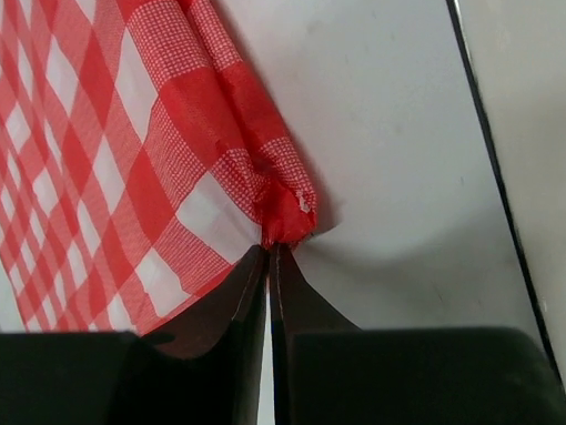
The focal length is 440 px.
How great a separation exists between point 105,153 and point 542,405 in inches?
8.64

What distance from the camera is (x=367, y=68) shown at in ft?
0.384

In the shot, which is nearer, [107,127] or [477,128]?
[477,128]

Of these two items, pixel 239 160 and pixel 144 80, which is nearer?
pixel 239 160

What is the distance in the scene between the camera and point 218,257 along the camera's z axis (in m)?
0.166

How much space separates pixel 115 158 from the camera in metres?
0.209

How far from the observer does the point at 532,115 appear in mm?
92

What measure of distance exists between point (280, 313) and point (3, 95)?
355 millimetres

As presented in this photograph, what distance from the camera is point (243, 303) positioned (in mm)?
93

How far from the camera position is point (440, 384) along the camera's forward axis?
0.031 metres

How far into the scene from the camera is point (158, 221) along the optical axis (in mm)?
189

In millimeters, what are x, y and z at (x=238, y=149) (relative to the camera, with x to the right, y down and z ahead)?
(-15, -21, 142)

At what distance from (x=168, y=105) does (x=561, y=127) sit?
0.388ft

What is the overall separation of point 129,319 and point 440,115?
204 mm

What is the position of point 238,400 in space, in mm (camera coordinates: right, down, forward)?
(-6, 27, 64)

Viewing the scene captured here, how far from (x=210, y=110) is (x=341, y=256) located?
0.065 m

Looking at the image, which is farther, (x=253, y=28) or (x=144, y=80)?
(x=144, y=80)

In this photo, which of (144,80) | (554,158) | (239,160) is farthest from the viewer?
(144,80)

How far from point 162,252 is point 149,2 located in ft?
0.333

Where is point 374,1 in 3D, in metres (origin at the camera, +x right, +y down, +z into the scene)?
(0.024, -0.054, 0.110)

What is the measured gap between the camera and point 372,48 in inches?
4.51

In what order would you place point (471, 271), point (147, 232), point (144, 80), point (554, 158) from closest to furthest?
point (554, 158)
point (471, 271)
point (144, 80)
point (147, 232)

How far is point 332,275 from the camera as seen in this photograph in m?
0.148
